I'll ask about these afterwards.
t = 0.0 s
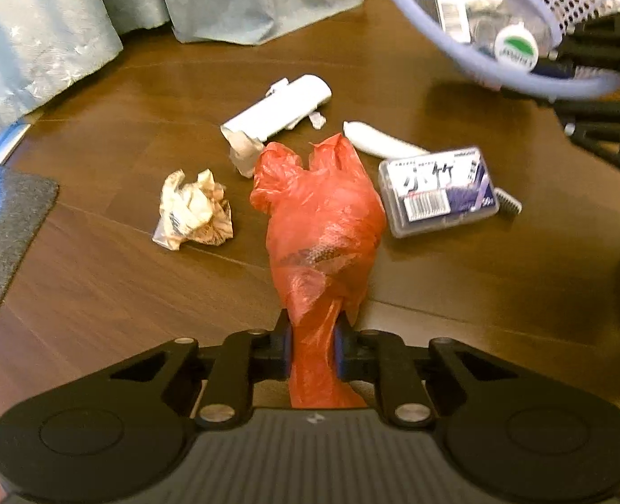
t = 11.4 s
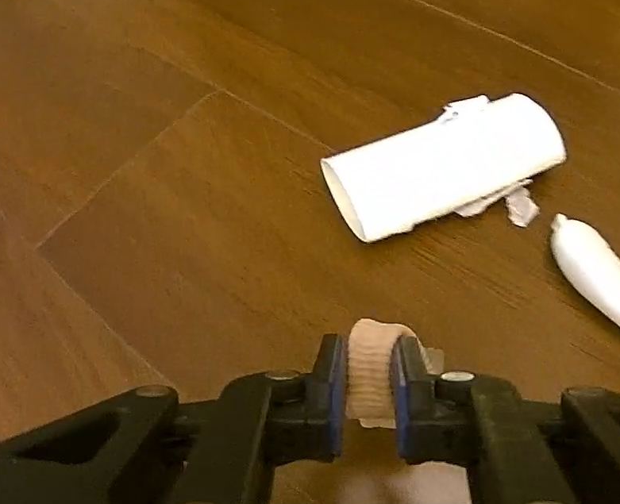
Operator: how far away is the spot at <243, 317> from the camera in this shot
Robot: Around 26 centimetres
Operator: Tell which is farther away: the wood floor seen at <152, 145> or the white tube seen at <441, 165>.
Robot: The wood floor
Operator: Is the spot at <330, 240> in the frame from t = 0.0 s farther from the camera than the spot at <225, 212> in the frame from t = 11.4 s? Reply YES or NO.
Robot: NO
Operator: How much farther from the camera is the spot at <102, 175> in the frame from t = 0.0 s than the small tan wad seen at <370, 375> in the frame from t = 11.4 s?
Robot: 20 centimetres
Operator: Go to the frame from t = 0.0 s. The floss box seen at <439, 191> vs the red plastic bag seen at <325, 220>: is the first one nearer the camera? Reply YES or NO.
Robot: NO
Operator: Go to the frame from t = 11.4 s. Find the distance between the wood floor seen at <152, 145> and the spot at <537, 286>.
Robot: Around 22 centimetres
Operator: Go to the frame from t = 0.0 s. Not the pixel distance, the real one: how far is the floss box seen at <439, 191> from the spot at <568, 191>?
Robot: Around 17 centimetres
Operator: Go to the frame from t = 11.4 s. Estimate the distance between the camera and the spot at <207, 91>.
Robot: Around 34 centimetres
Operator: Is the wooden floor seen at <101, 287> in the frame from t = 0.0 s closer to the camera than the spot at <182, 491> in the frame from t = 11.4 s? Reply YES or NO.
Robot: NO
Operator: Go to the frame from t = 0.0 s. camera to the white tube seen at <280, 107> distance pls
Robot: Around 30 centimetres
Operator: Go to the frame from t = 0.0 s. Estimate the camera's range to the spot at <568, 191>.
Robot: Around 25 centimetres
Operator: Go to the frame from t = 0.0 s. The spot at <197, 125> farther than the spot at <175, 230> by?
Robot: Around 11 centimetres
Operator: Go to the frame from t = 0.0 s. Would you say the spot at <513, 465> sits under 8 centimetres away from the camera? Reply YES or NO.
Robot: YES
